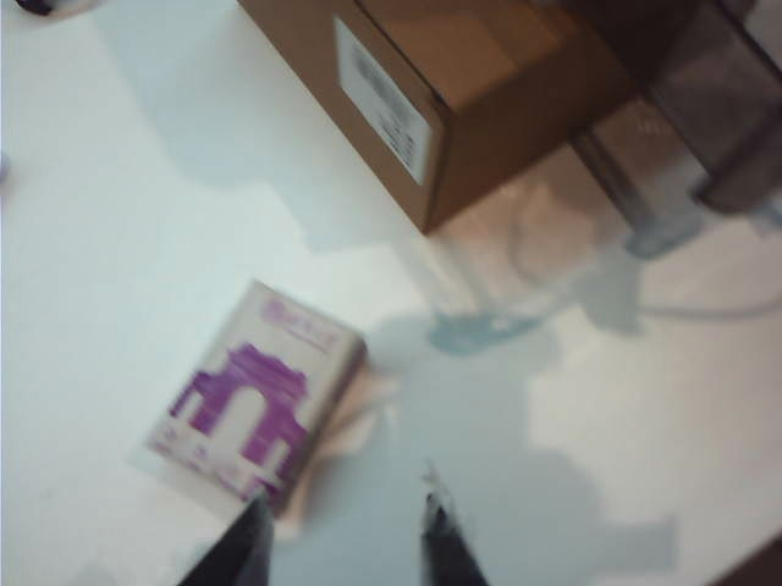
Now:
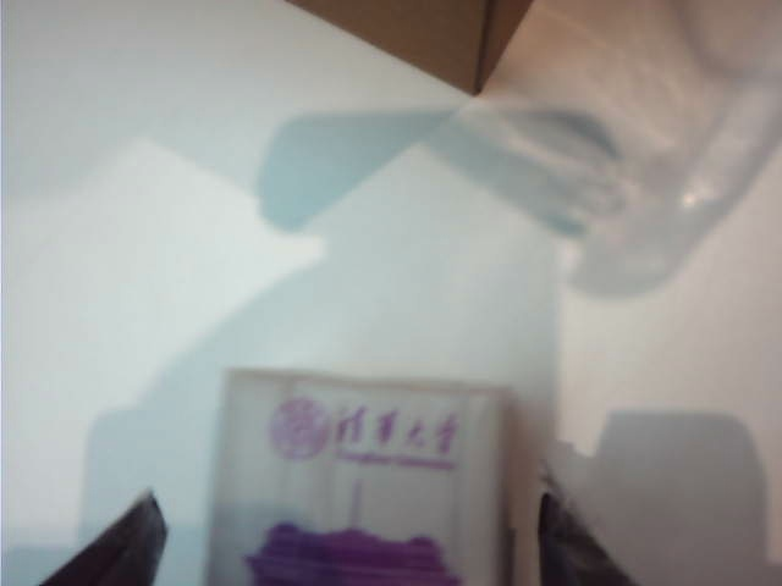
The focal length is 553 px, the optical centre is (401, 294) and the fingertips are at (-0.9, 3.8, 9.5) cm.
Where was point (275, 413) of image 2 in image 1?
[265, 302]
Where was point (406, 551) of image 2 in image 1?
[293, 375]
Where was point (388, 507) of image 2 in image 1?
[294, 356]
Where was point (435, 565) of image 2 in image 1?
[302, 385]
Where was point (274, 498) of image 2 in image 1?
[250, 332]
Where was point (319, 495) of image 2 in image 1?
[269, 339]
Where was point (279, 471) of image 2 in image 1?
[257, 323]
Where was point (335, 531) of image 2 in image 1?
[269, 355]
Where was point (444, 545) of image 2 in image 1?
[309, 379]
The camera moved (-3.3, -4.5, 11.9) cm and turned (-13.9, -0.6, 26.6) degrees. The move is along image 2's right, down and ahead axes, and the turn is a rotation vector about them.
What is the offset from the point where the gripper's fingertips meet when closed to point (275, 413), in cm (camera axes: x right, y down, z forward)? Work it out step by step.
In image 1: (265, 302)
Lens distortion: small
Corrected for the turn = (265, 302) rotated by (13.9, 0.6, -26.6) degrees = (257, 231)
Parallax in y = 231 - 413 = -182 px
Pixels from centre = 231 - 294 = -63 px
Depth = (focal length * move down - pixels from centre * move ahead) / parallax = (553 * (-4.5) - (-63) * 11.9) / (-182) = (-2488.5 - (-749.7)) / (-182) = -1738.8 / (-182) = 9.6 cm
Right of the camera = (x - centre x) * depth / focal length = (275 - 401) * 9.6 / 553 = -2.2 cm
Down from the camera = (y - centre y) * depth / focal length = (413 - 294) * 9.6 / 553 = 2.1 cm
From the fingertips = (right, down, depth) - fingertips = (-2.2, 2.1, 9.6) - (-0.9, 3.8, 9.5) = (-1.3, -1.7, 0.1) cm
Would the fingertips close on that exact spot? maybe
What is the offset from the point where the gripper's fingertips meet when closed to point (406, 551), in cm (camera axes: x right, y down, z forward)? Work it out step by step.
In image 1: (293, 375)
Lens distortion: small
Corrected for the turn = (293, 375) rotated by (13.9, 0.6, -26.6) degrees = (317, 283)
Parallax in y = 283 - 551 = -268 px
Pixels from centre = 283 - 294 = -11 px
Depth = (focal length * move down - pixels from centre * move ahead) / parallax = (553 * (-4.5) - (-11) * 11.9) / (-268) = (-2488.5 - (-130.9)) / (-268) = -2357.6 / (-268) = 8.8 cm
Right of the camera = (x - centre x) * depth / focal length = (406 - 401) * 8.8 / 553 = 0.1 cm
Down from the camera = (y - centre y) * depth / focal length = (551 - 294) * 8.8 / 553 = 4.1 cm
From the fingertips = (right, down, depth) - fingertips = (0.1, 4.1, 8.8) - (-0.9, 3.8, 9.5) = (1.0, 0.3, -0.7) cm
Would the fingertips close on that exact spot? yes
